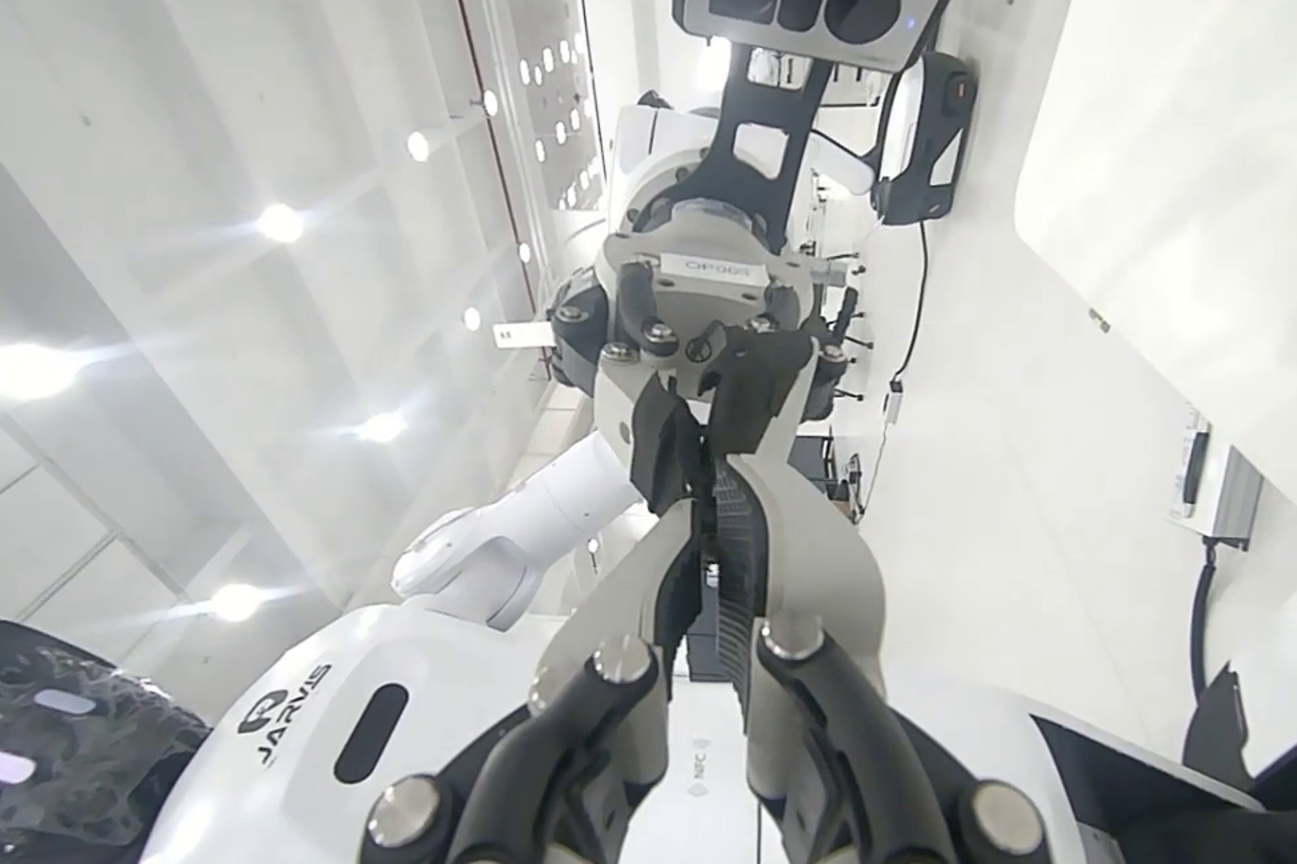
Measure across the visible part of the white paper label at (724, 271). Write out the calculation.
True size ≈ 3.5 cm
Opposite edges: (660, 263), (769, 278)
Size in the image = sqrt((769 - 660)^2 + (278 - 263)^2) = 110 px
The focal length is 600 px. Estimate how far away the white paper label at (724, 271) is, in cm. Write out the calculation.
Distance = focal length * true size / size in the image = 600 * 3.5 / 110 = 19.1 cm
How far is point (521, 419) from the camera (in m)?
7.016
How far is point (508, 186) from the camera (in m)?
6.790
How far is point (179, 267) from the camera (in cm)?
385.4
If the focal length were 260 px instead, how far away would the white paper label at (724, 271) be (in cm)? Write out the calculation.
Distance = focal length * true size / size in the image = 260 * 3.5 / 110 = 8.3 cm
